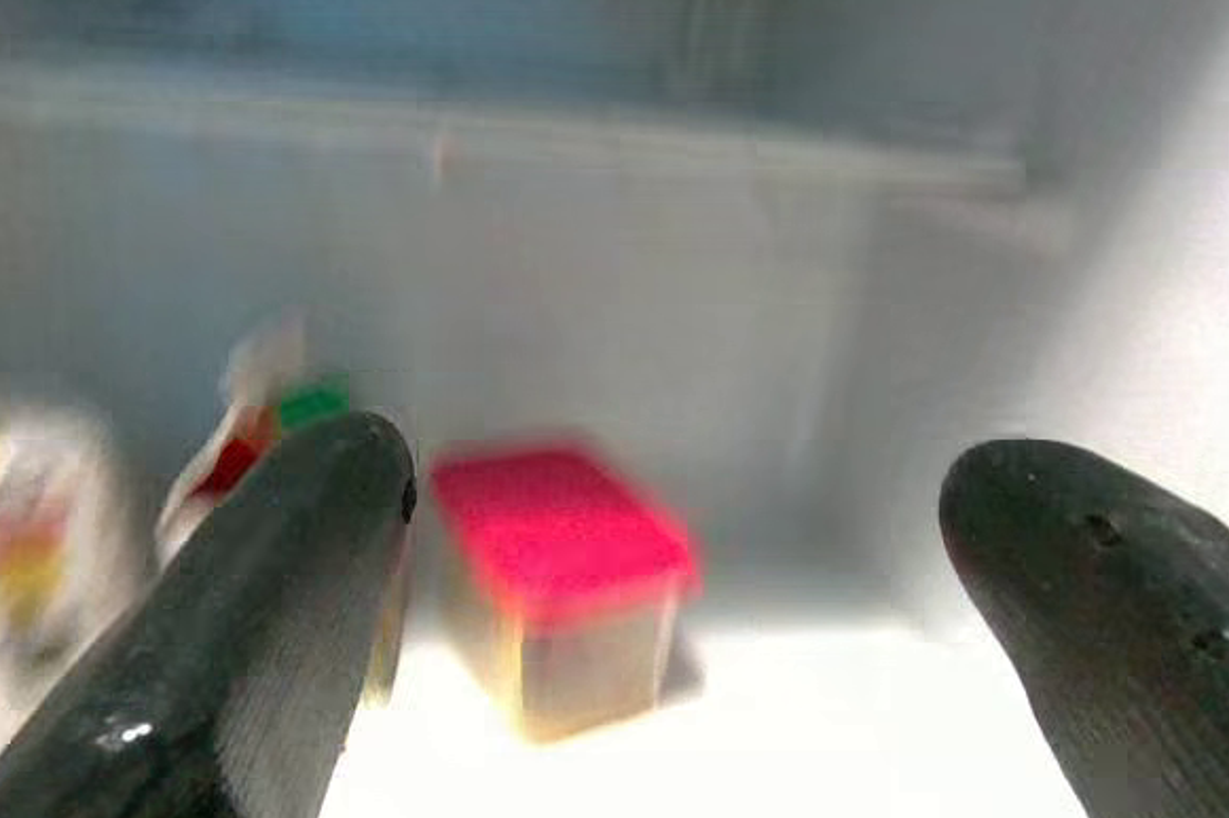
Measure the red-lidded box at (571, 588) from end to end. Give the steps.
Real size ≈ 10.5 cm
Endpoints: (555, 443), (587, 726)
Apparent size = √((587 - 555)² + (726 - 443)²) = 285 px
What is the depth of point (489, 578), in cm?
26.2
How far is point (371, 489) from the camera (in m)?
0.09
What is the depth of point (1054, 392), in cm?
26.7
